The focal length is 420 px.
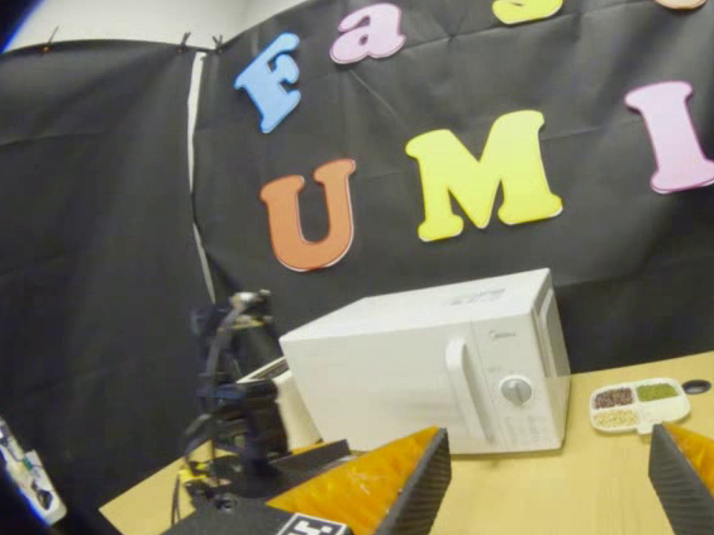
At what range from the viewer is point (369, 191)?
1026 millimetres

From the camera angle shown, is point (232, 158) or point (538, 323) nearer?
point (538, 323)

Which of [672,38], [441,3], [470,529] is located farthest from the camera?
[441,3]

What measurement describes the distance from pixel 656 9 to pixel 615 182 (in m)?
0.54

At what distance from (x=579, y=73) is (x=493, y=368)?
0.76 m

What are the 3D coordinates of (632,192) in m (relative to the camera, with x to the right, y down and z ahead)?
(0.546, -0.184, 0.675)

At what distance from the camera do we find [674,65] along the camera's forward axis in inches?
22.99

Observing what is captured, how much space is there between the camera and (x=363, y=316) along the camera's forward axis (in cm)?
67.5

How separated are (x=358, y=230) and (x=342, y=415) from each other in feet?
1.87

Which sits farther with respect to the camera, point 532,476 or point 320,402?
point 320,402

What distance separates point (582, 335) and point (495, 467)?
437 millimetres

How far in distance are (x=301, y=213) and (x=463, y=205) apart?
45.9cm

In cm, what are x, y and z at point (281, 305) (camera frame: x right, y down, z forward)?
(-22.0, 11.6, 113.8)

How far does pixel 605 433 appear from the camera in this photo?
46.2 cm

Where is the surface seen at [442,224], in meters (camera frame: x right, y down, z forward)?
(0.197, -0.114, 0.929)

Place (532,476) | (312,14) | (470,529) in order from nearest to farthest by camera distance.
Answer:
(470,529) → (532,476) → (312,14)

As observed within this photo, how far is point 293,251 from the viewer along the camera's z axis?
1.13 metres

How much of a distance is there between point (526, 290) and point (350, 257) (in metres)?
0.57

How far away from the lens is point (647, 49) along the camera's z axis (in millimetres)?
618

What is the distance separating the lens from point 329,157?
108.0cm

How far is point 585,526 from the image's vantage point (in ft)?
0.98

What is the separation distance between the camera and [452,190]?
91.0 cm

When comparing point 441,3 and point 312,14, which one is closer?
point 441,3
